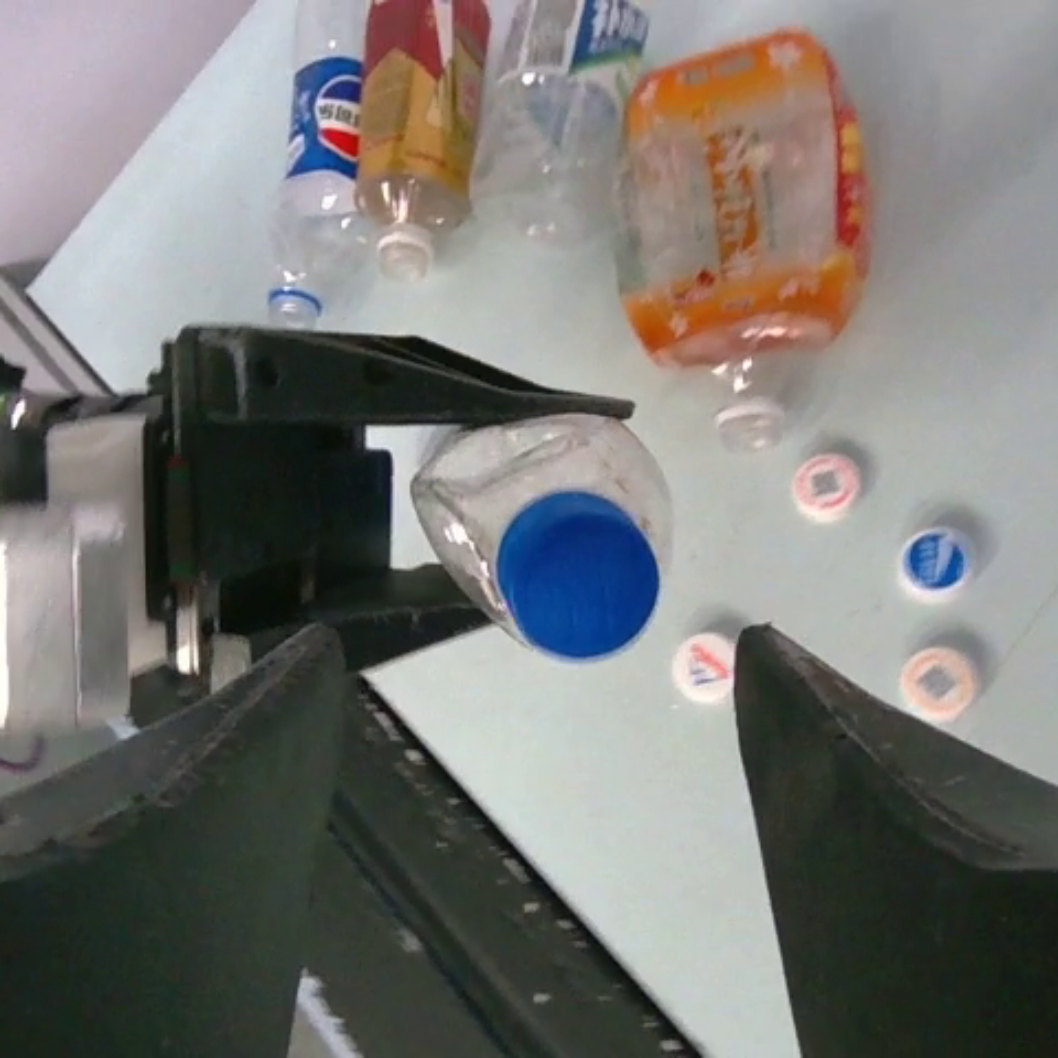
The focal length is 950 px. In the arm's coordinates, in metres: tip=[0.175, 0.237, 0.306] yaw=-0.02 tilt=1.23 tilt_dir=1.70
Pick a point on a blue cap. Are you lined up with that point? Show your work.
Blue cap: pixel (576, 563)
Spot straight below the gripper: (605, 673)
Error right in the picture ≈ -0.002 m
Error up in the picture ≈ 0.019 m
Picture right, in the arm's axes = (cos(yaw), sin(yaw)) = (cos(-0.02), sin(-0.02)) = (1.000, -0.020)
Picture up, in the arm's axes = (-sin(yaw), cos(yaw)) = (0.020, 1.000)
Move = error right * picture right + error up * picture up = -0.002 * (1.000, -0.020) + 0.019 * (0.020, 1.000) = (-0.002, 0.019) m
New position = tip + move = (0.175, 0.237) + (-0.002, 0.019) = (0.173, 0.256) m
Distance to move = sqrt((-0.002)^2 + 0.019^2) = 0.019 m
Lined up (within 0.02 m)? 0.019 < 0.02, so yes
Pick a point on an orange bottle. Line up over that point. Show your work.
Orange bottle: pixel (743, 197)
Spot straight below the gripper: (605, 673)
Error right in the picture ≈ -0.003 m
Error up in the picture ≈ 0.258 m
Picture right, in the arm's axes = (cos(yaw), sin(yaw)) = (cos(-0.02), sin(-0.02)) = (1.000, -0.020)
Picture up, in the arm's axes = (-sin(yaw), cos(yaw)) = (0.020, 1.000)
Move = error right * picture right + error up * picture up = -0.003 * (1.000, -0.020) + 0.258 * (0.020, 1.000) = (0.002, 0.258) m
New position = tip + move = (0.175, 0.237) + (0.002, 0.258) = (0.177, 0.495) m
Distance to move = sqrt(0.002^2 + 0.258^2) = 0.258 m
Lined up already (within 0.02 m)? 0.258 >= 0.02, so no
